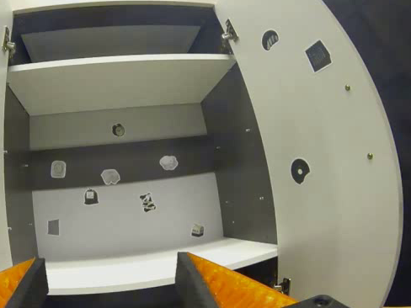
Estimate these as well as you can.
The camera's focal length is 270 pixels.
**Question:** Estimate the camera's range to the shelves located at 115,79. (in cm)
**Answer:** Maybe 16.8 centimetres.

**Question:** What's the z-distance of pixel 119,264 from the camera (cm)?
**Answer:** The camera is 17.3 centimetres from pixel 119,264.

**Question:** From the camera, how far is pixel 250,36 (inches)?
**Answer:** About 5.9 inches.

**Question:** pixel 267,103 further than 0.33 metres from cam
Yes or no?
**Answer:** no

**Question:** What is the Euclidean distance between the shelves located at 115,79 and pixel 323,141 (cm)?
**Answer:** About 13.6 centimetres apart.

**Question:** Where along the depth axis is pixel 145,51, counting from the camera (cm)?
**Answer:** The camera is 23.3 centimetres from pixel 145,51.

